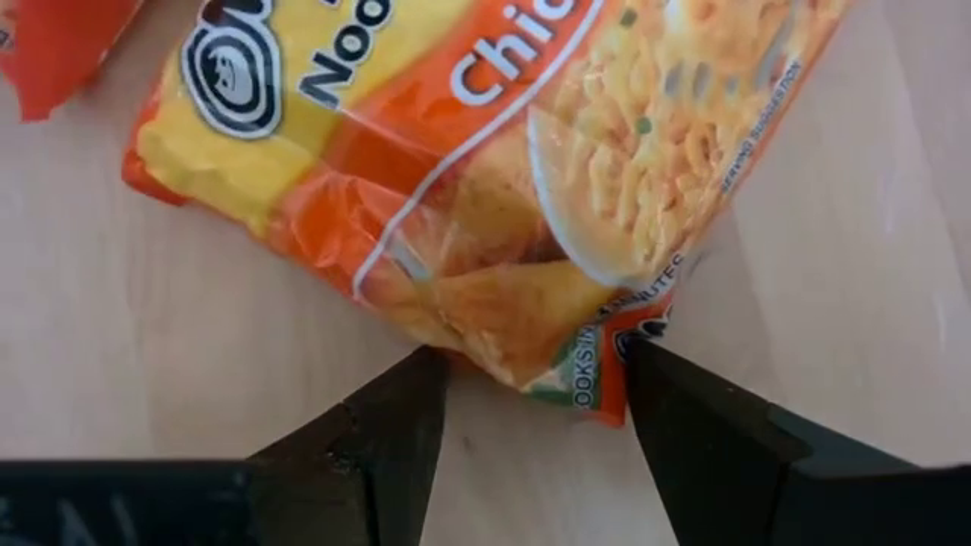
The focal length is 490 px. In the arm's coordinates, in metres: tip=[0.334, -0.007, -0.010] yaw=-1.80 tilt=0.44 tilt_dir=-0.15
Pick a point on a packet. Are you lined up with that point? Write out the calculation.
Packet: pixel (483, 152)
Going straight down, the gripper lands at: (535, 359)
Offset right in the picture ≈ -0.010 m
Offset up in the picture ≈ 0.036 m
Picture right, in the arm's axes = (cos(yaw), sin(yaw)) = (cos(-1.80), sin(-1.80)) = (-0.227, -0.974)
Picture up, in the arm's axes = (-sin(yaw), cos(yaw)) = (0.974, -0.227)
Move = offset right × picture right + offset up × picture up = -0.010 × (-0.227, -0.974) + 0.036 × (0.974, -0.227) = (0.037, 0.002) m
New position = tip + move = (0.334, -0.007) + (0.037, 0.002) = (0.371, -0.005) m
Length of the move = √(0.037² + 0.002²) = 0.037 m
Lined up (within 0.02 m)? 0.037 ≥ 0.02, so no
